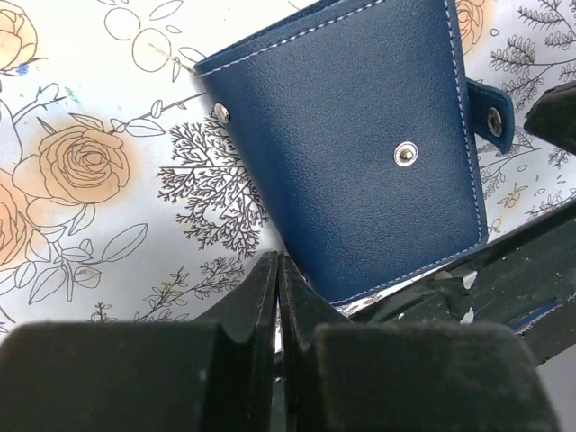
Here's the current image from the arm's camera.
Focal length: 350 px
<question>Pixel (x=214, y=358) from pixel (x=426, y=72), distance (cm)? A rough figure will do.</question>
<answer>11</answer>
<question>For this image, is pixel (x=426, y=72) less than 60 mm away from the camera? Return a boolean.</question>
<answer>False</answer>
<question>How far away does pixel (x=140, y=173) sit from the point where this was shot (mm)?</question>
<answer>121</answer>
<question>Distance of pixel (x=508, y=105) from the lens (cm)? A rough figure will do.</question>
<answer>11</answer>
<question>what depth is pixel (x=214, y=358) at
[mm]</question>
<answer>32</answer>
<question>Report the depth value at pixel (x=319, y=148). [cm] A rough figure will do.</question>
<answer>12</answer>
